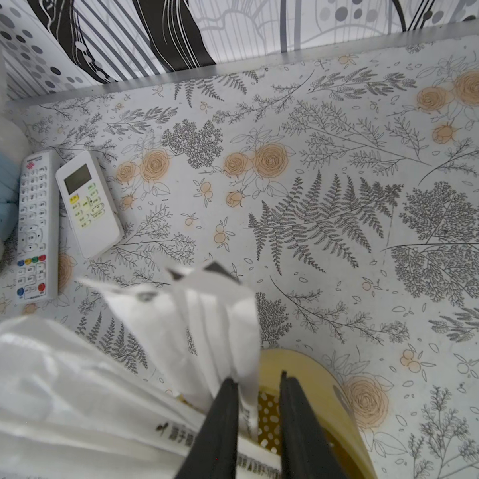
> Which direction in the picture, left or right, would the long white remote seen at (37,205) travel if it were pushed directly toward the gripper?
(A) left
(B) right
B
> Which of the gripper's sides, right or left, faces the long white remote from the wrist camera's view?
(A) right
(B) left
B
